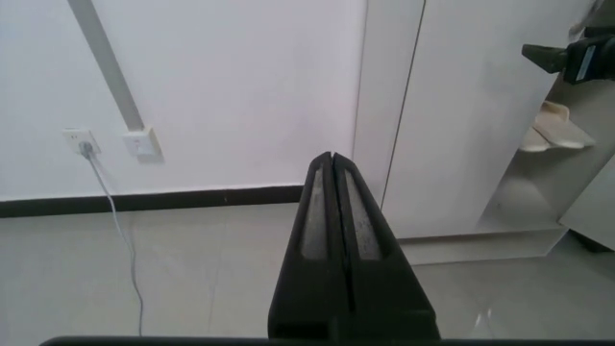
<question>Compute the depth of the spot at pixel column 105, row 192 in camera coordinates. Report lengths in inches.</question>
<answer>36.3 in</answer>
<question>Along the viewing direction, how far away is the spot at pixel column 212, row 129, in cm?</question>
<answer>80.5 cm</answer>
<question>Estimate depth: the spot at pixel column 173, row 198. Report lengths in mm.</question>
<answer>946 mm</answer>
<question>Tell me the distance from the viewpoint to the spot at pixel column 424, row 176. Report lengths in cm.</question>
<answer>59.3 cm</answer>
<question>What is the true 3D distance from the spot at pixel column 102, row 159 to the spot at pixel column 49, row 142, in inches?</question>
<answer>4.9 in</answer>
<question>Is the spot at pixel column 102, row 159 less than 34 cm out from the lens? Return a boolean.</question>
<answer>False</answer>
